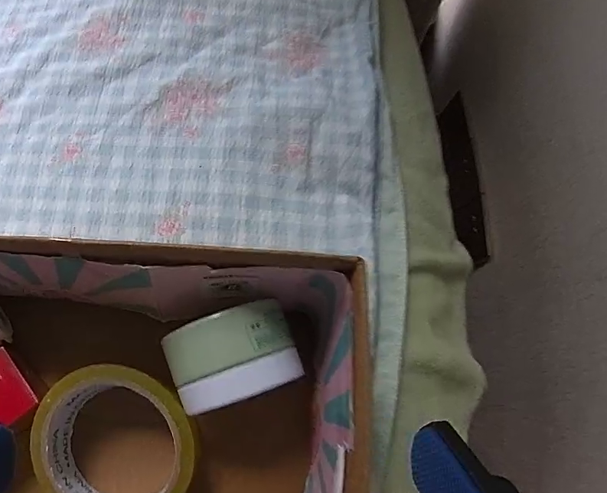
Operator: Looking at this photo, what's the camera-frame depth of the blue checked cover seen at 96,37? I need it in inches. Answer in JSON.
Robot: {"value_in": 13.6}
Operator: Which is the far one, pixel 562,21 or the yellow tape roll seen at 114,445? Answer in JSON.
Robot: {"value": "pixel 562,21"}
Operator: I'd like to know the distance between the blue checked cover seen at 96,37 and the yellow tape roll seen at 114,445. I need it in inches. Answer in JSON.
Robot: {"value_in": 12.8}
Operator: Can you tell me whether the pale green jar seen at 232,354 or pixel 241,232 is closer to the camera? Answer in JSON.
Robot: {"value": "pale green jar seen at 232,354"}
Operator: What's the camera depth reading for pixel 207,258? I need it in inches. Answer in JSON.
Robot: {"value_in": 8.1}
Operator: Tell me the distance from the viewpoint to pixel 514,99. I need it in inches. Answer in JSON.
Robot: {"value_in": 19.9}
